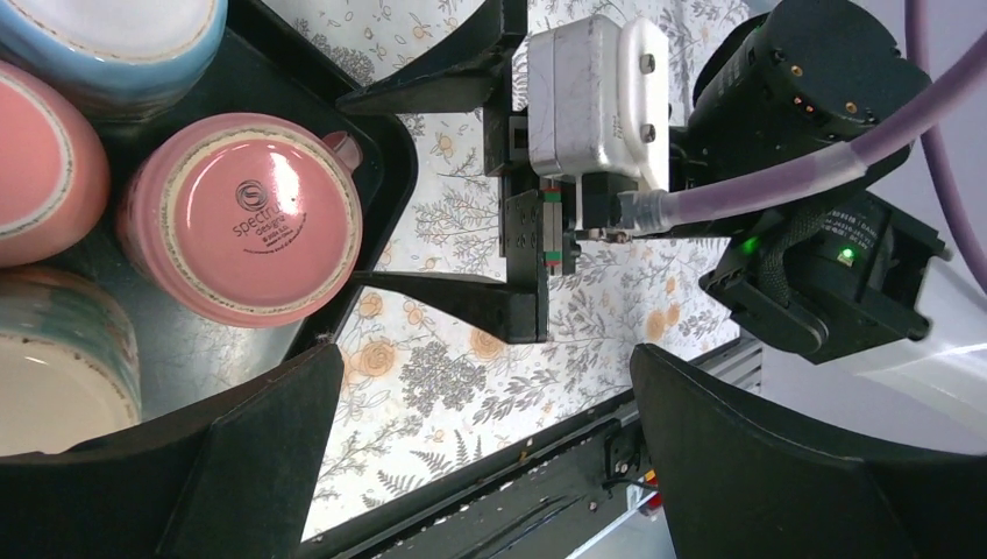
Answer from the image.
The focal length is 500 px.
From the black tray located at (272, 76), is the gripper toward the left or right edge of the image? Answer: Right
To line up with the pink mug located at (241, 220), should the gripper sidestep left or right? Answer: Left
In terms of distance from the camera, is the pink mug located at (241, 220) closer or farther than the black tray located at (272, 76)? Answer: Closer
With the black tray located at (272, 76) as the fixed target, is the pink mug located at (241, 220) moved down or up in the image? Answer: Up
